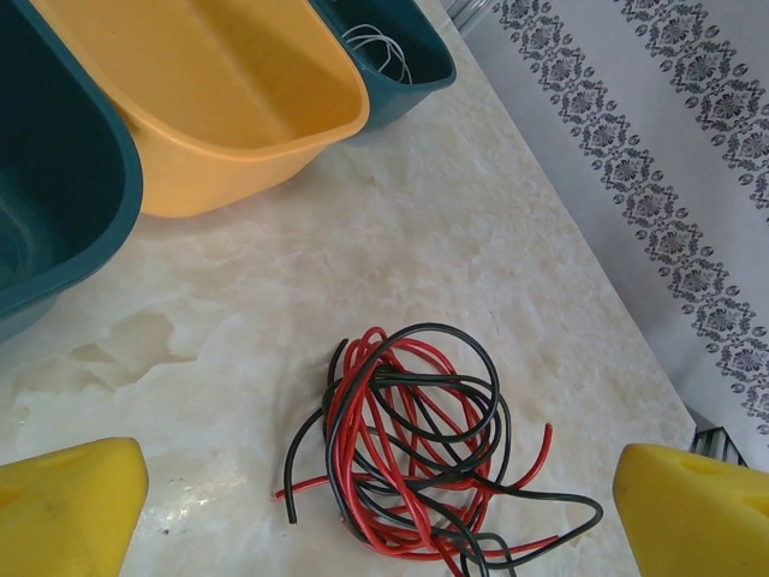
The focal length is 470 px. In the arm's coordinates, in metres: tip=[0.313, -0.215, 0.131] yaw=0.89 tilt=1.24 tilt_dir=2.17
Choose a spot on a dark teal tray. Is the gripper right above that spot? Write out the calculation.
Dark teal tray: pixel (70, 171)
Going straight down, the gripper lands at: (164, 549)
Offset right in the image ≈ -0.079 m
Offset up in the image ≈ 0.104 m
Image right, in the arm's axes = (cos(yaw), sin(yaw)) = (cos(0.89), sin(0.89)) = (0.629, 0.777)
Image up, in the arm's axes = (-sin(yaw), cos(yaw)) = (-0.777, 0.629)
Move = offset right · image right + offset up · image up = -0.079 · (0.629, 0.777) + 0.104 · (-0.777, 0.629) = (-0.130, 0.004) m
Goal = tip + move = (0.313, -0.215) + (-0.130, 0.004) = (0.183, -0.211) m
Distance to move = √((-0.130)² + 0.004²) = 0.130 m
Lined up (within 0.02 m)? 0.130 ≥ 0.02, so no
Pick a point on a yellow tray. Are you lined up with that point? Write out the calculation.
Yellow tray: pixel (233, 90)
Going straight down, the gripper lands at: (164, 549)
Offset right in the image ≈ -0.035 m (measured parallel to the ground, though from here the point appears right of the landing spot)
Offset up in the image ≈ 0.250 m
Image right, in the arm's axes = (cos(yaw), sin(yaw)) = (cos(0.89), sin(0.89)) = (0.629, 0.777)
Image up, in the arm's axes = (-sin(yaw), cos(yaw)) = (-0.777, 0.629)
Move = offset right · image right + offset up · image up = -0.035 · (0.629, 0.777) + 0.250 · (-0.777, 0.629) = (-0.216, 0.130) m
Goal = tip + move = (0.313, -0.215) + (-0.216, 0.130) = (0.097, -0.085) m
Distance to move = √((-0.216)² + 0.130²) = 0.252 m
Lined up (within 0.02 m)? 0.252 ≥ 0.02, so no
